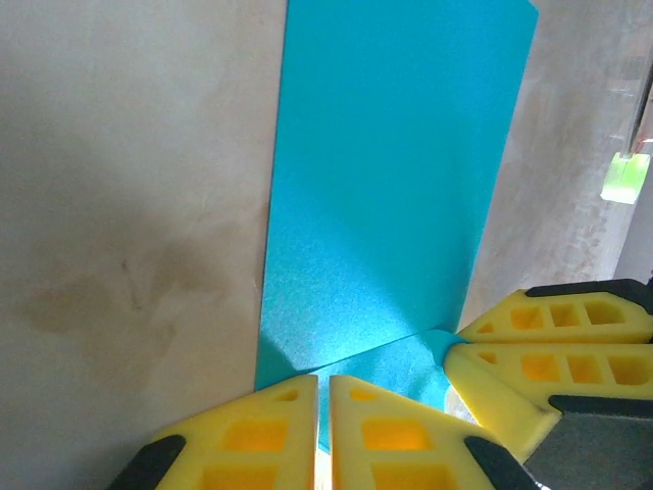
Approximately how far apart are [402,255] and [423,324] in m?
0.034

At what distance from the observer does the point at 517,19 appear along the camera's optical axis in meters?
0.120

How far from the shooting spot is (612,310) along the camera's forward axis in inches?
5.27

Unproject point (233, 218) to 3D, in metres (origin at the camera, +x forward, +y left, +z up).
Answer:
(0.066, 0.014, 0.005)

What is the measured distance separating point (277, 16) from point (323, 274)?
4.9 cm

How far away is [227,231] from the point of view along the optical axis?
6.6cm

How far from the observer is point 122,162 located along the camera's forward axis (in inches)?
2.02

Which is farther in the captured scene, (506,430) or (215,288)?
(506,430)

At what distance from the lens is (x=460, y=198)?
125mm

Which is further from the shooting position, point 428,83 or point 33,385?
point 428,83

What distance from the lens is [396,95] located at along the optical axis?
3.45 inches

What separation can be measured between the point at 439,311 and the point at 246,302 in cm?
8.5

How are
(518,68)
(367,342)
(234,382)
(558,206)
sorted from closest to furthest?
(234,382)
(367,342)
(518,68)
(558,206)

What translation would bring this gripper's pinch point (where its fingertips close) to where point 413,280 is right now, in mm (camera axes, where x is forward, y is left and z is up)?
(24, -27, 25)

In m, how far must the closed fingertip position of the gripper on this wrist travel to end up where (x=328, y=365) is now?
0.007

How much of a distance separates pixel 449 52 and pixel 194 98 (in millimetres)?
71

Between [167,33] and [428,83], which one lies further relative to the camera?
[428,83]

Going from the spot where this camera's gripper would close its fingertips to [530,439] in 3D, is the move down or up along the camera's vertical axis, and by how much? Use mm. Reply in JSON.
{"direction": "down", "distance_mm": 23}

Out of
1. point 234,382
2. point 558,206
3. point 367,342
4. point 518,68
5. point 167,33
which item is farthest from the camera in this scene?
point 558,206

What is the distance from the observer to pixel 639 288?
13.8 centimetres

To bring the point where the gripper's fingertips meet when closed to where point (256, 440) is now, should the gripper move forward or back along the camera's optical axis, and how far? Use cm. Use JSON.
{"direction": "back", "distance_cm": 2.0}

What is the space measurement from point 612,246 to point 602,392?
42.7 centimetres

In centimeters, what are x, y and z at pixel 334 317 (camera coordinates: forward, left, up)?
(9.4, -0.3, -1.6)

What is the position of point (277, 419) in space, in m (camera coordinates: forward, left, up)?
(0.071, 0.008, -0.030)

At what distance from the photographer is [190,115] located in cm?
5.6

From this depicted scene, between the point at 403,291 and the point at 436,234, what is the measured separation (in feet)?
0.066

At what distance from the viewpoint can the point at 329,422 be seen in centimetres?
10.3
